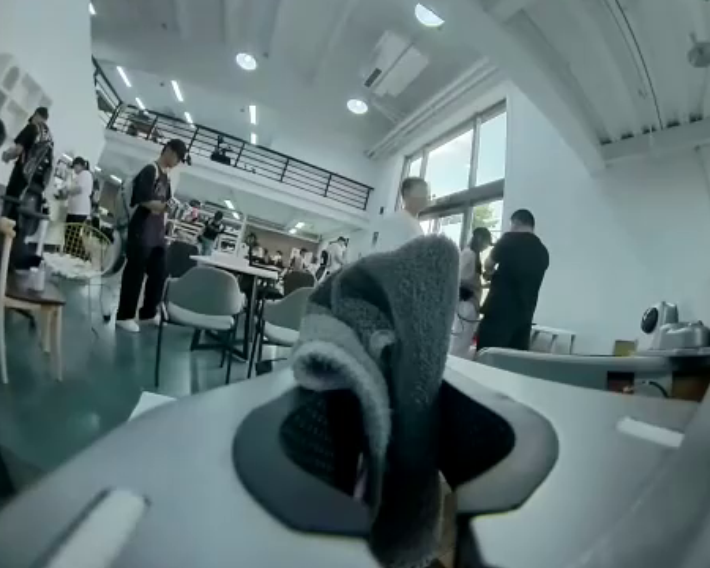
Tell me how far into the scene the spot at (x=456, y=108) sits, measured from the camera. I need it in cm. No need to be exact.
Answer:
~382 centimetres
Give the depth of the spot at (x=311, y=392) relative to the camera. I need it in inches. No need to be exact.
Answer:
~3 inches
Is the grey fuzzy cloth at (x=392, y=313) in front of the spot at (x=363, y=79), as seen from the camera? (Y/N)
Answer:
Y
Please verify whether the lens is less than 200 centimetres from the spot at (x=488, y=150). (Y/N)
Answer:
N
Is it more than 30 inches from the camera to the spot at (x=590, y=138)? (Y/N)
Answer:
Y
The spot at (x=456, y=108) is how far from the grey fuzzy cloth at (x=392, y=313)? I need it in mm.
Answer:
~5621 millimetres
